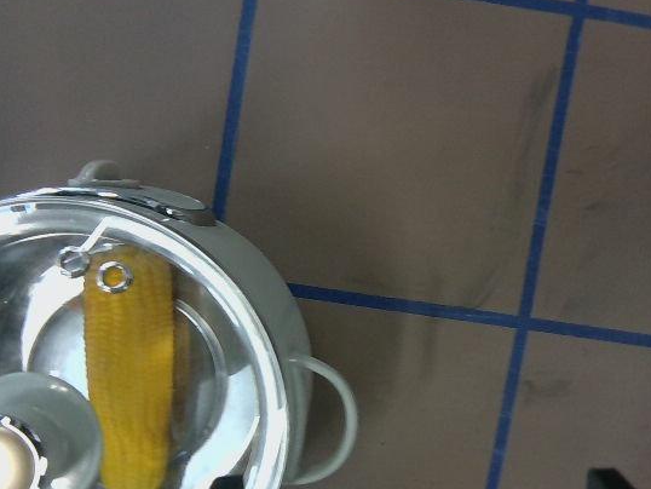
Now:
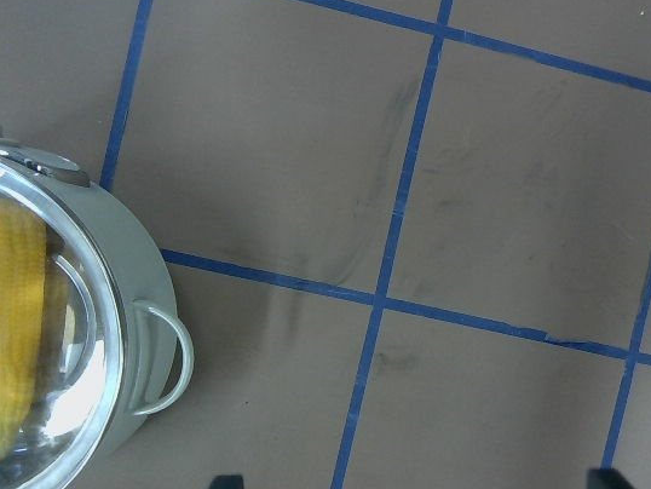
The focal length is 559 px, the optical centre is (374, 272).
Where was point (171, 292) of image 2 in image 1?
[305, 333]
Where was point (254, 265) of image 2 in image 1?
[384, 292]
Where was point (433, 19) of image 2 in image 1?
out of view
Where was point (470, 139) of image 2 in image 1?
[617, 133]
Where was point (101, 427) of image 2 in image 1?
out of view
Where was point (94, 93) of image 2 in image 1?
[199, 115]
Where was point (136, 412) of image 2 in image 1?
[298, 481]
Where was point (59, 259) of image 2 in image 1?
[186, 307]
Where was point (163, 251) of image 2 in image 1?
[289, 285]
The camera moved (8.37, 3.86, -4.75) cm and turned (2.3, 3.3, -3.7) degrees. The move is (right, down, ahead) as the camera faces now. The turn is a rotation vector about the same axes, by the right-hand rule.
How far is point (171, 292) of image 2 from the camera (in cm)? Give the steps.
Match in image 1: (305, 333)
Lens distortion: small
Without the rotation = (305, 333) rotated by (-2.3, -3.3, 3.7) degrees = (267, 351)
Parallax in x = 267 - 171 = 96 px
Pixels from centre = 267 - 374 = -107 px
Depth = (focal length × move right - pixels from centre × move ahead) / parallax = (559 × 8.37 - (-107) × (-4.75)) / 96 = (4678.83 - 508.25) / 96 = 4170.58 / 96 = 43.4 cm
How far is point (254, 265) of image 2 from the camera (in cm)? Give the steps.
Match in image 1: (384, 292)
Lens distortion: small
Without the rotation = (384, 292) rotated by (-2.3, -3.3, 3.7) degrees = (350, 314)
Parallax in x = 350 - 254 = 96 px
Pixels from centre = 350 - 374 = -24 px
Depth = (focal length × move right - pixels from centre × move ahead) / parallax = (559 × 8.37 - (-24) × (-4.75)) / 96 = (4678.83 - 114) / 96 = 4564.83 / 96 = 47.6 cm
